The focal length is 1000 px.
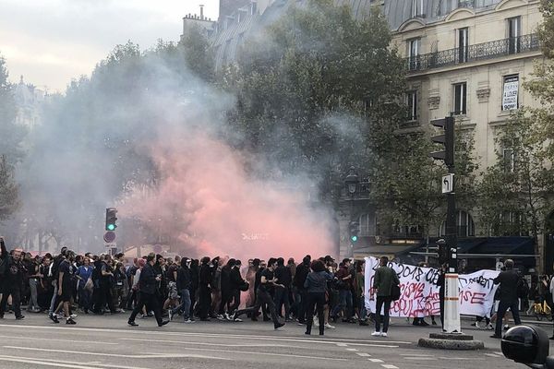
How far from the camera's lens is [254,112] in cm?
4834

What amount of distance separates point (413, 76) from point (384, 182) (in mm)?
7743

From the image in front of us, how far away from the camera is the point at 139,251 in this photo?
6062 cm

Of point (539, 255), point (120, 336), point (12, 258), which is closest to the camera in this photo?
point (120, 336)

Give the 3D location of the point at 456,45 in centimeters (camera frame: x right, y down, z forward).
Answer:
(893, -691, 4988)

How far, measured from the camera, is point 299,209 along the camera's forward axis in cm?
4972

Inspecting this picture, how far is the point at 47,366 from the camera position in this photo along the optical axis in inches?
408

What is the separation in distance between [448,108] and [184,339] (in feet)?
118

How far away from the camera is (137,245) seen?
61938 mm

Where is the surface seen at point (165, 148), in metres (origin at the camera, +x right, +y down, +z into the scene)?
(-5.61, -1.84, 50.56)

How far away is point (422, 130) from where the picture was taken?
5019cm

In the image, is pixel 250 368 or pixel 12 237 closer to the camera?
pixel 250 368

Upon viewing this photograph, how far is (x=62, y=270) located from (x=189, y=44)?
35.3 m

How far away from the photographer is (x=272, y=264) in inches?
944

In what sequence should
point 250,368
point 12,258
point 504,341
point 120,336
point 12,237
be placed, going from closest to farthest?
point 504,341
point 250,368
point 120,336
point 12,258
point 12,237

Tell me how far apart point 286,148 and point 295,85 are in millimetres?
3101

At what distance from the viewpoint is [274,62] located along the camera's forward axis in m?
49.0

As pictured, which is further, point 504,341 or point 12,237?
point 12,237

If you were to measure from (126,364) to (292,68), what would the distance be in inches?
1471

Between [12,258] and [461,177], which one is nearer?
[12,258]

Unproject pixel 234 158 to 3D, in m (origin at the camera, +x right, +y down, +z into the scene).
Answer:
(-2.06, -1.26, 48.03)

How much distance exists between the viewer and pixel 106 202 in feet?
198

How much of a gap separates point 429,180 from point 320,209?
23.2ft
